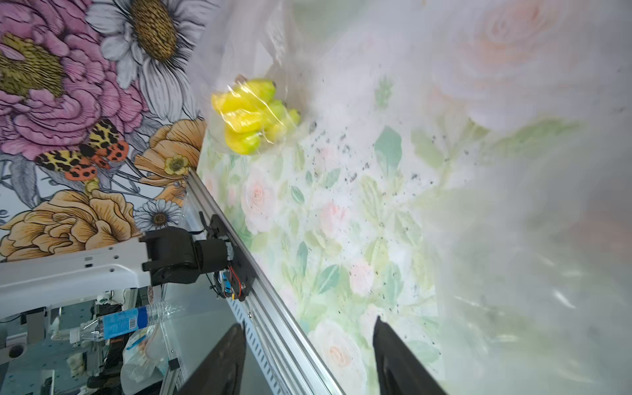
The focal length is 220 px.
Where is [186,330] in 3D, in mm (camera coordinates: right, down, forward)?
(-364, 339, 650)

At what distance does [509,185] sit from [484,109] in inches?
2.57

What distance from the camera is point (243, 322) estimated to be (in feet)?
1.461

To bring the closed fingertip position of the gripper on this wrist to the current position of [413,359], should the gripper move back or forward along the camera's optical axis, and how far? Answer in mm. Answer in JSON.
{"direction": "back", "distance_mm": 24}

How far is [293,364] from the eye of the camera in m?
0.346

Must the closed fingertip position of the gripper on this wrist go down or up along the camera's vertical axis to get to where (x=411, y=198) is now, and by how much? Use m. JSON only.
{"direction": "up", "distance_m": 0.058}

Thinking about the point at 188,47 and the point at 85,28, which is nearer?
the point at 85,28

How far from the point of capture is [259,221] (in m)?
0.417

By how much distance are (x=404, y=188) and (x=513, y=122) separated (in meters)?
0.098

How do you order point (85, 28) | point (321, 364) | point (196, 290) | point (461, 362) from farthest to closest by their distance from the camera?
point (196, 290) → point (85, 28) → point (321, 364) → point (461, 362)

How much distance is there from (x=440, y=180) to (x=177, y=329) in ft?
2.694

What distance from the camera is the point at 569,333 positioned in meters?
0.157

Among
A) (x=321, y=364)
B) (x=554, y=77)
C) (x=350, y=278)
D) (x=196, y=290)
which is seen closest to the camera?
(x=554, y=77)

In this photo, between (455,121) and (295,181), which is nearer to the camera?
(455,121)

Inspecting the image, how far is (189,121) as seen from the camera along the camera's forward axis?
572 millimetres

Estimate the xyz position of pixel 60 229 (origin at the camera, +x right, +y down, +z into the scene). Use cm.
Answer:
(-58.8, 5.0, 52.0)

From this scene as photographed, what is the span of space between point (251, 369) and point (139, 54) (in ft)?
2.077

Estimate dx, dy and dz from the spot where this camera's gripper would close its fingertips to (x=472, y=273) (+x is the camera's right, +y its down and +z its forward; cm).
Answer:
(14.3, 0.4, 10.0)

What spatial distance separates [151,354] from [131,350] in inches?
5.81

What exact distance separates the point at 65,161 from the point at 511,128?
2.441 feet

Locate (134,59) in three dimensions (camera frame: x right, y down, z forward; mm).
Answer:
(-363, -285, 457)

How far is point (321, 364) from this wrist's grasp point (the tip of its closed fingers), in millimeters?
264

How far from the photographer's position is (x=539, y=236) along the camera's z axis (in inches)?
6.62

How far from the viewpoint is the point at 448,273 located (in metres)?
0.208

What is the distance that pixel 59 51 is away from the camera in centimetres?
39.5

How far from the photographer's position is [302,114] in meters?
0.348

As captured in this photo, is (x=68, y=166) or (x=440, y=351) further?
(x=68, y=166)
